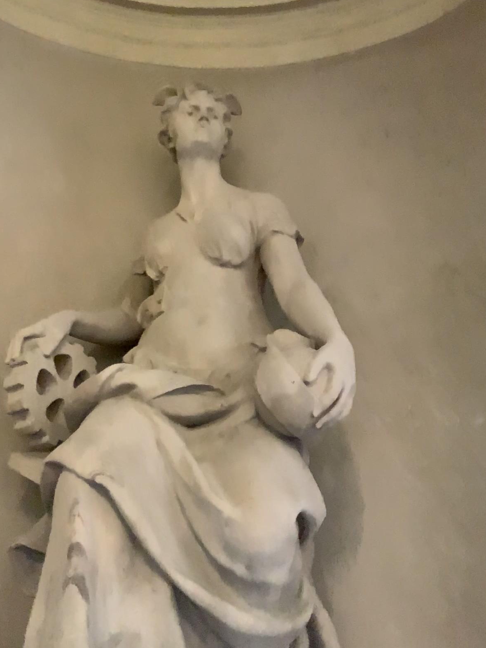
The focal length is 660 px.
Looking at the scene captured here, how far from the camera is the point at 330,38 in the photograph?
4035mm

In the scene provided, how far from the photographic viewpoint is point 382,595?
119 inches

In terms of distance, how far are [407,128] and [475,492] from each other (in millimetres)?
1964

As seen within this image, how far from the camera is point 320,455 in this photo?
130 inches

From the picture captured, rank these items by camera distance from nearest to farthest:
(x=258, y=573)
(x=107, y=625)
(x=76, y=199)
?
(x=107, y=625), (x=258, y=573), (x=76, y=199)

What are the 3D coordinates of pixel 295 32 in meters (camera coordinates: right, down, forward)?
(0.34, -1.85, 4.12)

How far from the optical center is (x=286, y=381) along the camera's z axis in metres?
2.30

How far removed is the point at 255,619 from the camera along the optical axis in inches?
84.9

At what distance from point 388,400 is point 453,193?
1.10 m

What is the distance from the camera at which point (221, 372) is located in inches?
106

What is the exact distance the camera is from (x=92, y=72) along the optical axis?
3989mm

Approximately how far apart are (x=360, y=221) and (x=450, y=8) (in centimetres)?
130

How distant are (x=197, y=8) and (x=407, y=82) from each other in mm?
1482

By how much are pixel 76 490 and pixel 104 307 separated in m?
1.63

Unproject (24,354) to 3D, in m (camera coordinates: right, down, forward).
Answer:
(-0.94, 0.13, 2.81)

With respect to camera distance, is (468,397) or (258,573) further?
(468,397)

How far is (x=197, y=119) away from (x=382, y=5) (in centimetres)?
158

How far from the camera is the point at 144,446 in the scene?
2238mm

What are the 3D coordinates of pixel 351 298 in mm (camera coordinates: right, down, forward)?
(578, -137, 3520)

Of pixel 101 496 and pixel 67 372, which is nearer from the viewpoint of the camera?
pixel 101 496

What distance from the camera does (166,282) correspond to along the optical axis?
304cm

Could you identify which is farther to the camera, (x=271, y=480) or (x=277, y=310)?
(x=277, y=310)

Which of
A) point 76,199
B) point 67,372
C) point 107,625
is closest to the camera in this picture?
point 107,625
